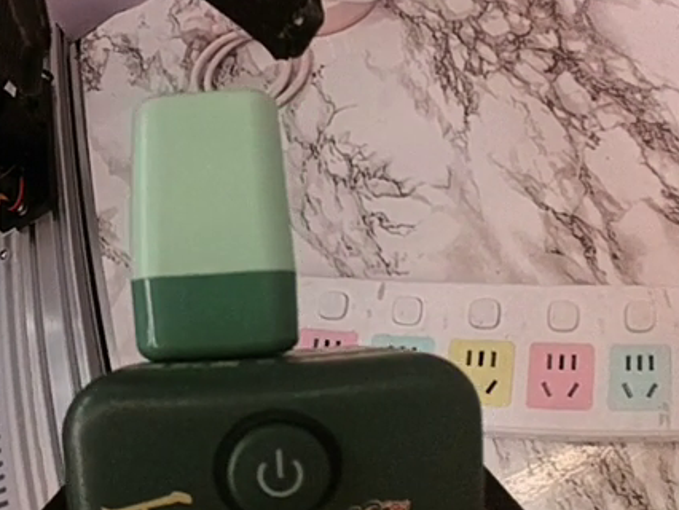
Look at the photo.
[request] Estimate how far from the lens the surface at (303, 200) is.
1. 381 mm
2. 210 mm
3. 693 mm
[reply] 1.
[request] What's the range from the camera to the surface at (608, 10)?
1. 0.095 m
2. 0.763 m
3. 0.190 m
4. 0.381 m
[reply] 4.
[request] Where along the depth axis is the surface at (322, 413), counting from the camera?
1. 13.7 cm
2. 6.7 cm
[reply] 2.
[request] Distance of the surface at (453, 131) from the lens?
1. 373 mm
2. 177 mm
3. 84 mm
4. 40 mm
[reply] 1.
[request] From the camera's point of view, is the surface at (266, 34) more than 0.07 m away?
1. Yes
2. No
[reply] 1.
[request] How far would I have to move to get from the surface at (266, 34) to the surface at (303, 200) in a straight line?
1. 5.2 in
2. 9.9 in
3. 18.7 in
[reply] 2.
